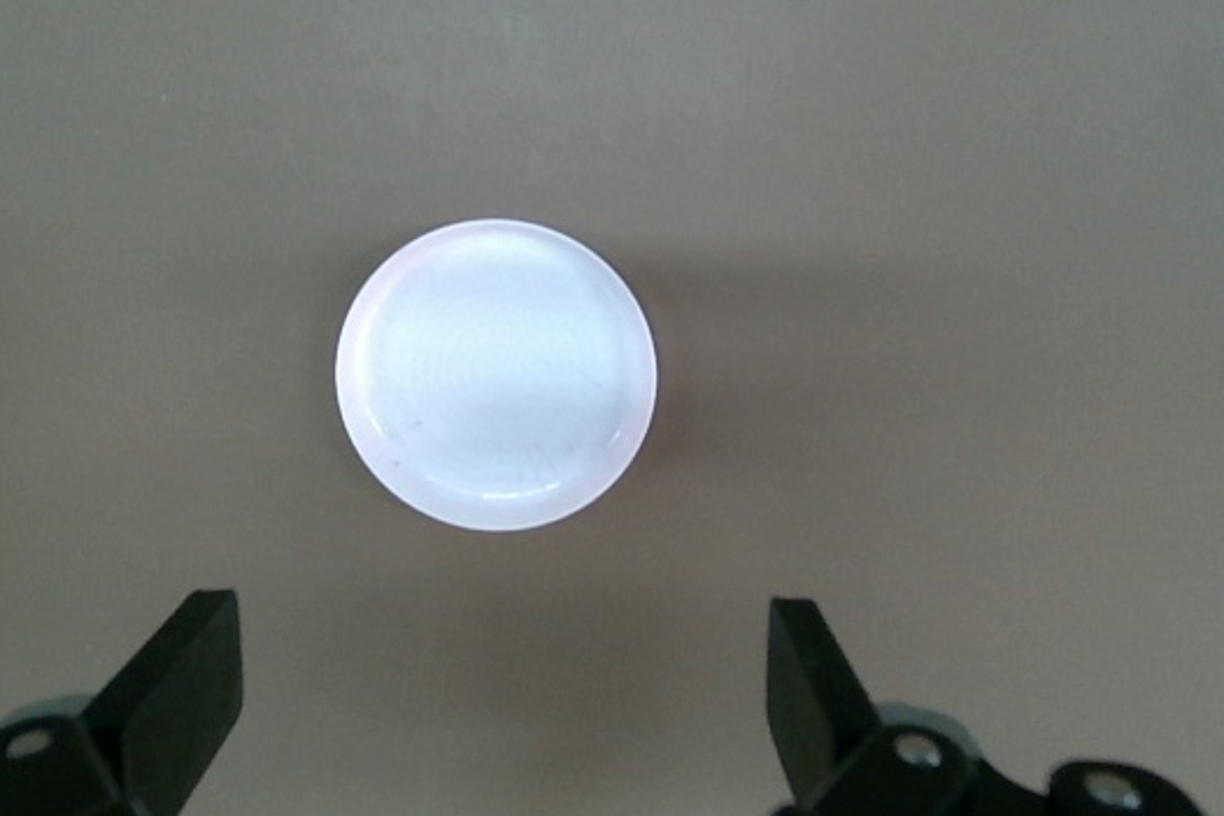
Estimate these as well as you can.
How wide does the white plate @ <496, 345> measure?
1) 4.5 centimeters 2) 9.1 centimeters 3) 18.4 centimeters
3)
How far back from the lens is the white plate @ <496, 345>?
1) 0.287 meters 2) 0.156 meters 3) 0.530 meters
3)
